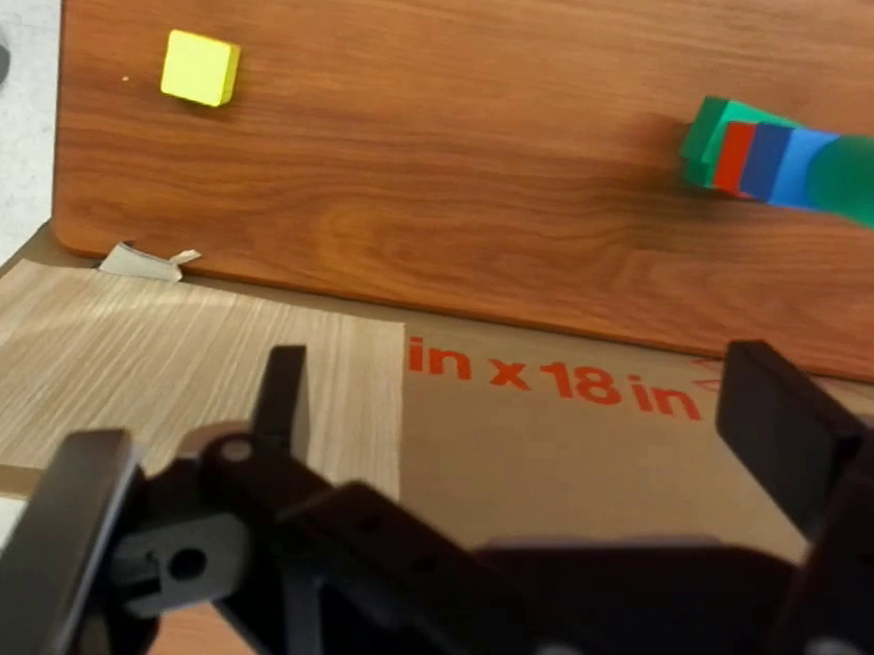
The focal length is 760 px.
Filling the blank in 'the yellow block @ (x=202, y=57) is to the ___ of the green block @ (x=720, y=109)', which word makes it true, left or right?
left
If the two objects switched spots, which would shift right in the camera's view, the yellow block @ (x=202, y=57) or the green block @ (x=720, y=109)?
the yellow block
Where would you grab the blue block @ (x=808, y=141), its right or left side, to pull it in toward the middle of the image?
left
